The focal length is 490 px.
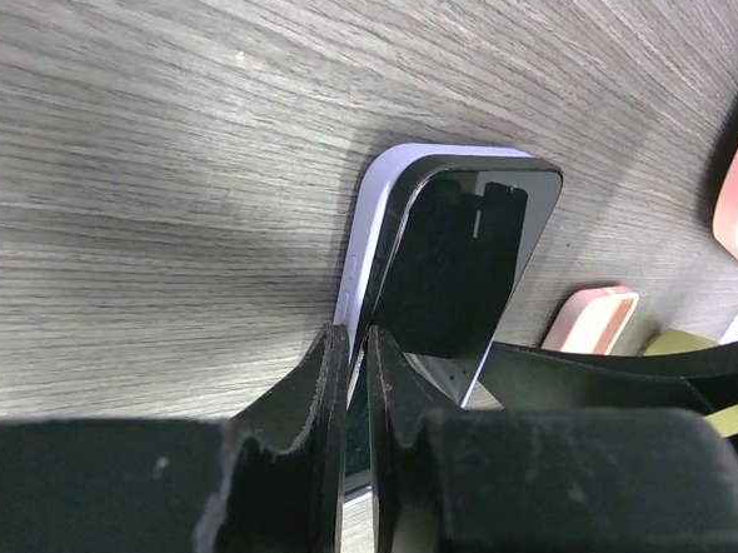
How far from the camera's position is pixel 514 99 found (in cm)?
16.1

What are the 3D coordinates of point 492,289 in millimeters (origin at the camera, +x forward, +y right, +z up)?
(178, 44, -5)

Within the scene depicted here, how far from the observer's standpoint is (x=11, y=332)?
100 millimetres

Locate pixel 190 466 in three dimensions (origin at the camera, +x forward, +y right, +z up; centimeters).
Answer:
(3.1, -1.1, -1.2)

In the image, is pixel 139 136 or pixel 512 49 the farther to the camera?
pixel 512 49

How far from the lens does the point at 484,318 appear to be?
7.31 inches

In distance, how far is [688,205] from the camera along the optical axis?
317 mm

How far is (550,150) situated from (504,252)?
50 millimetres

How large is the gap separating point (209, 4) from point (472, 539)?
0.100 m

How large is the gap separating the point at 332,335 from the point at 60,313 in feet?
0.201

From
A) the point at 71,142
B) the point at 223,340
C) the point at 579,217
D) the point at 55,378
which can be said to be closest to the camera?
the point at 71,142

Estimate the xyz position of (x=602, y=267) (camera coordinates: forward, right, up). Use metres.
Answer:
(0.277, 0.132, 0.005)

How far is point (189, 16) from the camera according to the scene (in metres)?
0.092

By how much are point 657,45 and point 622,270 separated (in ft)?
0.460

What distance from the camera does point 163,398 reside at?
0.132 metres

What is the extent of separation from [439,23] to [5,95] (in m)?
0.099

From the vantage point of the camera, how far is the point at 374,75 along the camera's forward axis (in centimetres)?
12.4

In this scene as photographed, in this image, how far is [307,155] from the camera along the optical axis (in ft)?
0.403

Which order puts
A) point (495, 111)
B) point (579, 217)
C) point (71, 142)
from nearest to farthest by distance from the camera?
point (71, 142) < point (495, 111) < point (579, 217)

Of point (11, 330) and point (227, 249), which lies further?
point (227, 249)

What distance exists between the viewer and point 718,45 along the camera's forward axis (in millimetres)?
232

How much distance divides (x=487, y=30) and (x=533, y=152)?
56 millimetres

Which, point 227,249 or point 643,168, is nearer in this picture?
point 227,249
